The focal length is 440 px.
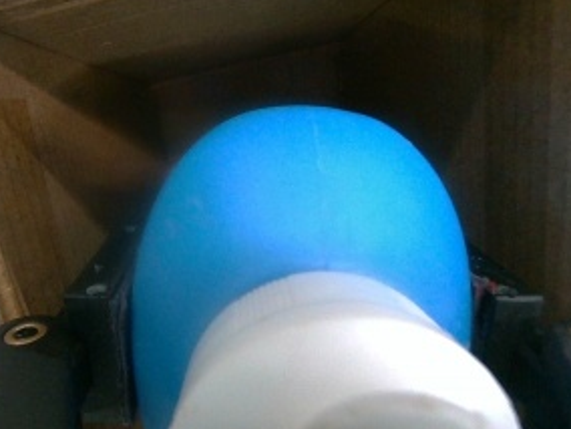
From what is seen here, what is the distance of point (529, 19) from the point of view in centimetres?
7.8

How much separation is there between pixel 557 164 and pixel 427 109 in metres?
0.05

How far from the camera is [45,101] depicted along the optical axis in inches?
3.66

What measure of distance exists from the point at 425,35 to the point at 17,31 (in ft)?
0.32

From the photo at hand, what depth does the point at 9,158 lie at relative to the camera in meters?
0.07

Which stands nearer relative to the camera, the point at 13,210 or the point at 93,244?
the point at 13,210

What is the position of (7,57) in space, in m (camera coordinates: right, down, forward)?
(-0.054, -0.030, 0.079)

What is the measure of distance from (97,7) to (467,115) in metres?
0.08

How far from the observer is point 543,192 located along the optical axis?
0.265ft

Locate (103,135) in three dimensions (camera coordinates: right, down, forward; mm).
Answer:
(-56, -24, 130)

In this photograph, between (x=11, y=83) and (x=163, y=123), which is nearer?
(x=11, y=83)

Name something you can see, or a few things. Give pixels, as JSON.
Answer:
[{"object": "blue bottle", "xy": [304, 250]}, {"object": "white cap", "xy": [344, 379]}]

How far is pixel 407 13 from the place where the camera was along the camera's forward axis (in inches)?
5.00

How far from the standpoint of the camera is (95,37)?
0.10 meters

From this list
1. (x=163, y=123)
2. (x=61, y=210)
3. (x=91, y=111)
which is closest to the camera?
(x=61, y=210)

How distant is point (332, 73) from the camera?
8.69 inches

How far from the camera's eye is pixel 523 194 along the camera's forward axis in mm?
86
